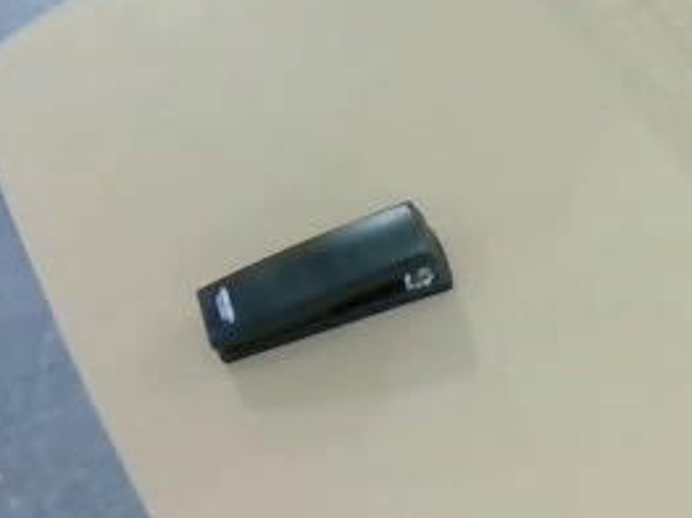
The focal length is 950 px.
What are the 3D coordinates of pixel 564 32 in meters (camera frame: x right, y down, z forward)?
(0.119, -0.126, 0.509)

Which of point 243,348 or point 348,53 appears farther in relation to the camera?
point 348,53

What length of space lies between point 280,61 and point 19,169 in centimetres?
16.1

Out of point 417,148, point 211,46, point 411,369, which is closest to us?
point 411,369

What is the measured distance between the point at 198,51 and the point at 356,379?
21.3cm

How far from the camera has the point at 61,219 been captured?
51.2cm

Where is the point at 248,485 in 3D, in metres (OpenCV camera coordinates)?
(-0.048, 0.108, 0.450)

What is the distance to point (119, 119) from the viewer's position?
52.7cm

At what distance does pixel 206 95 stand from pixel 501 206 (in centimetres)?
17.5

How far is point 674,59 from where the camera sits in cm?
49.6

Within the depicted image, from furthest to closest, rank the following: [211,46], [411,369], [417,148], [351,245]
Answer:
[211,46], [417,148], [411,369], [351,245]

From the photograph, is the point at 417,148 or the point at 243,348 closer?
the point at 243,348

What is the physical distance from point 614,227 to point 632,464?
12.0 cm

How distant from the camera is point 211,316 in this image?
44.2 centimetres

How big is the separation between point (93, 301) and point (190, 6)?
183mm

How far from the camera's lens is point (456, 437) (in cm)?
44.4

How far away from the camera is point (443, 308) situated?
466 mm

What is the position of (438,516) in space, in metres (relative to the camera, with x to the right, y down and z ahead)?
(0.042, 0.120, 0.432)

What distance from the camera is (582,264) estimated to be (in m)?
0.464

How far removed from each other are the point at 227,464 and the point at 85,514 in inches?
40.35

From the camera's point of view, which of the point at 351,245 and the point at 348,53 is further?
the point at 348,53

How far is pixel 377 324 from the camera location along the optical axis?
468mm

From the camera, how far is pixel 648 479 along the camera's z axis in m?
0.424
